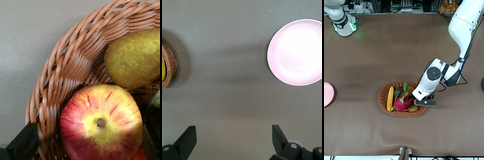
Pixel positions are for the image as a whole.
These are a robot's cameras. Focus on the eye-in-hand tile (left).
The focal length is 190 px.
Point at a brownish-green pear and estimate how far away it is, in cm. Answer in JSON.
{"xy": [141, 56], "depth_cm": 15.6}
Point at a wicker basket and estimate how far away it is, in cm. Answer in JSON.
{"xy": [73, 57], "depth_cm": 15.6}
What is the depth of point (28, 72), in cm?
21.1
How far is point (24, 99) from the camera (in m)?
0.211
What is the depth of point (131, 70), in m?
0.159
